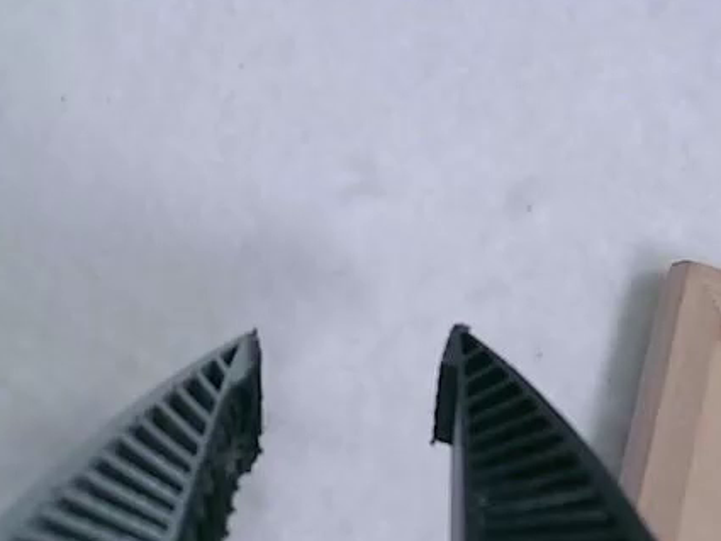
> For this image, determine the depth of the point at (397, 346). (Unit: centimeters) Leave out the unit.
16.1
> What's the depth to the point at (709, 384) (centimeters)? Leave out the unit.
16.7
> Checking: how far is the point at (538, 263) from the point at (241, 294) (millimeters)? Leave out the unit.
64
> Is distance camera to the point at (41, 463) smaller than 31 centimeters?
Yes.
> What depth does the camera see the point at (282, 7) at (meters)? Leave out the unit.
0.167
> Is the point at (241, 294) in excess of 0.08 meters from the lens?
Yes.
